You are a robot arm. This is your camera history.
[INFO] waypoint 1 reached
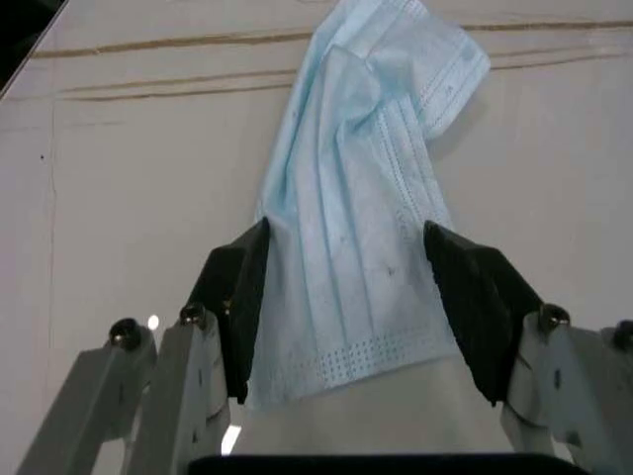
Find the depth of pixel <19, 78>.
18 cm
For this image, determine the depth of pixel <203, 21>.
20 cm
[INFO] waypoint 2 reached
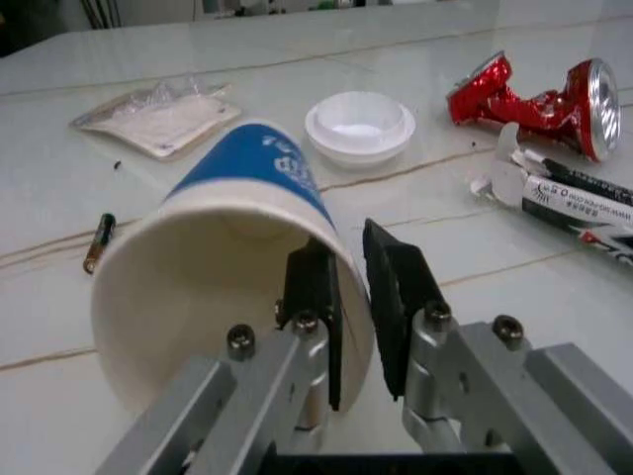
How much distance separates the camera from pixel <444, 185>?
22 cm
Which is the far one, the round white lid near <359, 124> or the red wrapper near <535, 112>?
the round white lid
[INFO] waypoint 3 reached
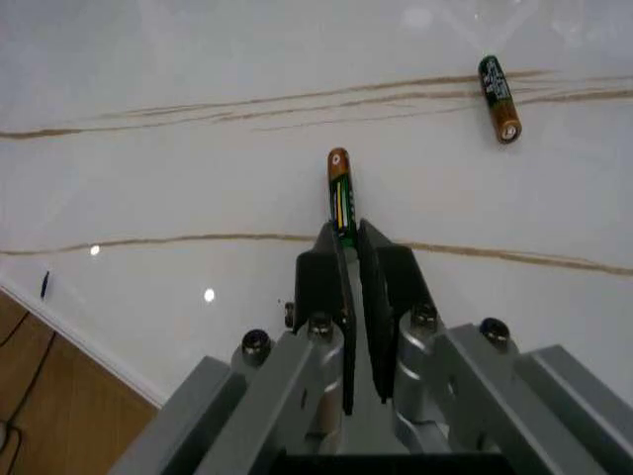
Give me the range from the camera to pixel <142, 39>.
22 cm
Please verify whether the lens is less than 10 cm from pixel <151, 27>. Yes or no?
no
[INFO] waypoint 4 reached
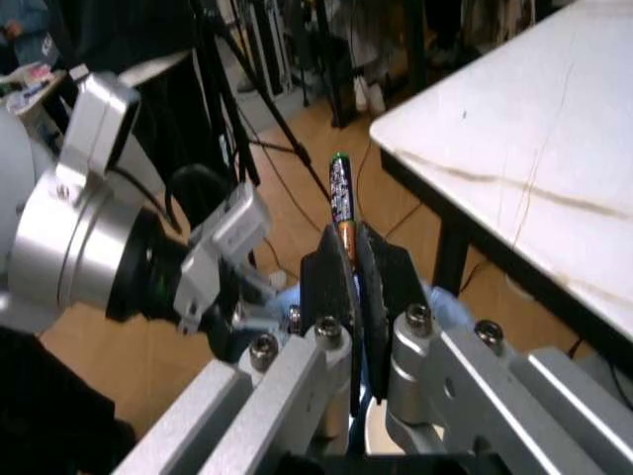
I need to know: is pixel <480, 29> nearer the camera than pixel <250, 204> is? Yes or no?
no
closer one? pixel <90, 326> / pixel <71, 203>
pixel <71, 203>
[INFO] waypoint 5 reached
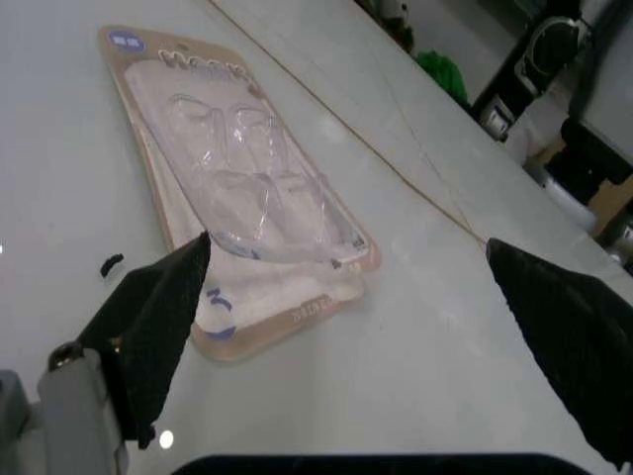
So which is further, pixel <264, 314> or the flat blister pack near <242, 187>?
the flat blister pack near <242, 187>
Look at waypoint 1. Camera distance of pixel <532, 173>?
14 cm
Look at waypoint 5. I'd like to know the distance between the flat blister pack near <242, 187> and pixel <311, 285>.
6 cm
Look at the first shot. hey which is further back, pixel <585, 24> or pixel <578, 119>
pixel <585, 24>
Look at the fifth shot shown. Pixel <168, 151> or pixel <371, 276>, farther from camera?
pixel <371, 276>
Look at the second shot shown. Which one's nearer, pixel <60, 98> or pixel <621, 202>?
pixel <621, 202>
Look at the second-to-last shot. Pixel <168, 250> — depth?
22 cm
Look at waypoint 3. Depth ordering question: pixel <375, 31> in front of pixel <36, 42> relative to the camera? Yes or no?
yes
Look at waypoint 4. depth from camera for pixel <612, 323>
20 cm
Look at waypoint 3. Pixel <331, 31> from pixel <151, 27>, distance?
13 cm
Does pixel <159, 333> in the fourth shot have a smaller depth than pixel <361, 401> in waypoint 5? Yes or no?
no
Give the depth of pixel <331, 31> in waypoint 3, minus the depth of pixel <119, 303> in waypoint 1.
7 cm
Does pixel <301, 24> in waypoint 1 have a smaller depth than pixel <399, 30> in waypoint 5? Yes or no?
yes
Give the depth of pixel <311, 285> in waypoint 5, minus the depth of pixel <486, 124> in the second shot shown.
-11 cm
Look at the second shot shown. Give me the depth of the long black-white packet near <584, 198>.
17 cm
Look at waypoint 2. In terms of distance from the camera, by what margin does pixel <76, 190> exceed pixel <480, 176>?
4 cm
